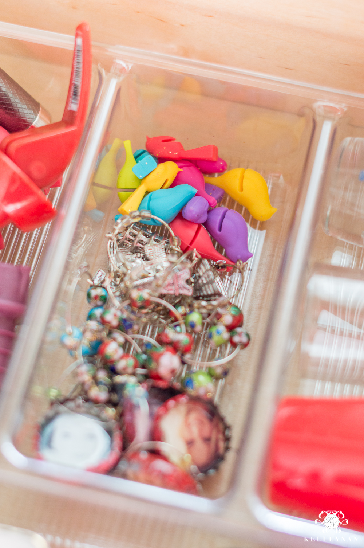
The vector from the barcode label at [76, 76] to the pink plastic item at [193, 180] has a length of 5.5 centimetres.
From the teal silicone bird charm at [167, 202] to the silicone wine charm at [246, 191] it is 3.1 centimetres.
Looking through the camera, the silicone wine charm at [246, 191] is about 20.5 centimetres away.
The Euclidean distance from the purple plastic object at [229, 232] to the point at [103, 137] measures 5.7 centimetres.
